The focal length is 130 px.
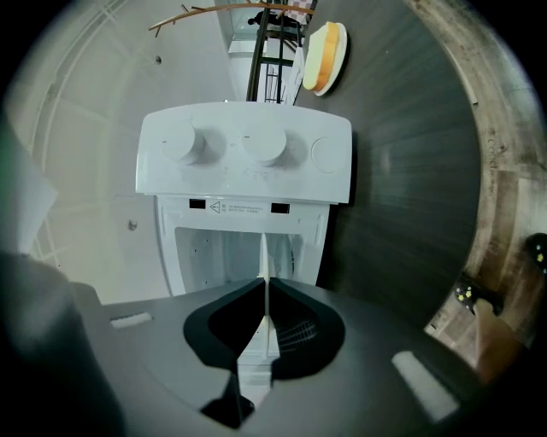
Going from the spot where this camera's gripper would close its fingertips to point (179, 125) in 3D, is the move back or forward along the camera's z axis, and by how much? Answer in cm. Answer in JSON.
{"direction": "back", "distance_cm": 2.1}

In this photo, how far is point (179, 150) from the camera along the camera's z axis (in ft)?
0.297

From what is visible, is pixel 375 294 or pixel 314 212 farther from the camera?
pixel 314 212

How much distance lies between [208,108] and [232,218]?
121mm

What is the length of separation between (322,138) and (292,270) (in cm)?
17.5

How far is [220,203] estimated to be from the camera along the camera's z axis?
146 millimetres

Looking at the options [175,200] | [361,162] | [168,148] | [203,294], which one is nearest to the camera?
[203,294]

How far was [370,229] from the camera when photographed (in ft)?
0.359

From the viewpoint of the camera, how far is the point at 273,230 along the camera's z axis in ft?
0.507

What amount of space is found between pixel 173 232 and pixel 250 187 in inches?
5.03

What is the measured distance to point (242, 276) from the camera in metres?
0.428

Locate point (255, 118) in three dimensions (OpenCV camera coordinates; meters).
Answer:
(-0.013, -0.089, 0.101)

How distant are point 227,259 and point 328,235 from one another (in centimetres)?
34.4

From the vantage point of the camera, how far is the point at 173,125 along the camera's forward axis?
85 millimetres

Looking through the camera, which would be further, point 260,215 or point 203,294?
point 260,215

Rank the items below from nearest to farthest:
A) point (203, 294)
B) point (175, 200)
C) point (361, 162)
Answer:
point (203, 294) < point (361, 162) < point (175, 200)

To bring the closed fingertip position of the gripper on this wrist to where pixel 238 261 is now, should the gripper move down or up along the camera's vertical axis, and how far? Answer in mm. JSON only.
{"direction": "down", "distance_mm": 102}

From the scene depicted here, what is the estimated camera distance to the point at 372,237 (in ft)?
0.348

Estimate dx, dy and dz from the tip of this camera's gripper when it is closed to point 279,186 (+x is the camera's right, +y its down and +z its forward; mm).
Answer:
(16, -80, 8)

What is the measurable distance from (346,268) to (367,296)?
4.4cm

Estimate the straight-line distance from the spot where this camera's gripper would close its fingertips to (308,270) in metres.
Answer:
0.090

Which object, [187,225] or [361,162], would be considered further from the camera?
[187,225]

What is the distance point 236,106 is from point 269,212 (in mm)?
116

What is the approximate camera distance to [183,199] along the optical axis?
0.467 feet

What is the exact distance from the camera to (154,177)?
0.107 meters

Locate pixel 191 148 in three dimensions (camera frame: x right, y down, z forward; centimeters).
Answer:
(-6.6, -5.7, 9.1)

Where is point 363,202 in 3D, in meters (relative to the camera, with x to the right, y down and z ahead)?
(0.100, -0.014, 0.121)
